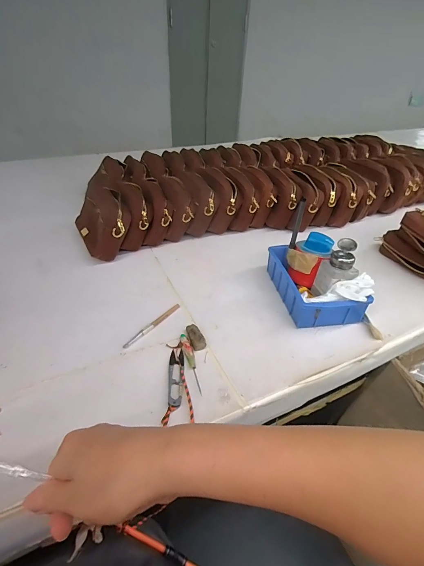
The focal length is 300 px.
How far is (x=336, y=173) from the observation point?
0.831 metres

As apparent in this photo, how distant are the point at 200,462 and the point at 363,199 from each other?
855 mm

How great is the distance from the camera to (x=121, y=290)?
1.899ft

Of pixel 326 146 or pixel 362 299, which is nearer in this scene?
pixel 362 299

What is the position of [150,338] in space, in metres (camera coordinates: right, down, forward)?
(-0.104, 0.095, 0.511)

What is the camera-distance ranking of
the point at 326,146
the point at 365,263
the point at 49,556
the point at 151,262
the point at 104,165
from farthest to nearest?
the point at 326,146 > the point at 104,165 > the point at 365,263 > the point at 151,262 > the point at 49,556

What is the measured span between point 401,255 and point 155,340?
602 millimetres

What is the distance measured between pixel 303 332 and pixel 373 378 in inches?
9.18

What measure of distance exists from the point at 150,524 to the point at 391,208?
3.336 feet

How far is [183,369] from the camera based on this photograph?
1.501 ft

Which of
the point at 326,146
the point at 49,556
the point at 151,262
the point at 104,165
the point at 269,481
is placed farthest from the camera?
the point at 326,146

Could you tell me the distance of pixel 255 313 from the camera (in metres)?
0.574

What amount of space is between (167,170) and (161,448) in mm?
843

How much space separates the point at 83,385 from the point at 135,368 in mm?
78

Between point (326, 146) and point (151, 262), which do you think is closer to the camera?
point (151, 262)

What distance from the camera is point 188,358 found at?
46.9 centimetres

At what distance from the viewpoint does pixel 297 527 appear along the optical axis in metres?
0.881

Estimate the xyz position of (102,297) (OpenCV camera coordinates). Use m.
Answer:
(-0.202, 0.026, 0.552)

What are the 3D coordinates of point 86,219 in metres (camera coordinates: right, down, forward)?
(-0.309, -0.157, 0.738)

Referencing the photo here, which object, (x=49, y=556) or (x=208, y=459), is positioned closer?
(x=208, y=459)

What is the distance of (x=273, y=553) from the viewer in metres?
0.859

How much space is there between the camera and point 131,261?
68.0 centimetres

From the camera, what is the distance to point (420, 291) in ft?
2.195
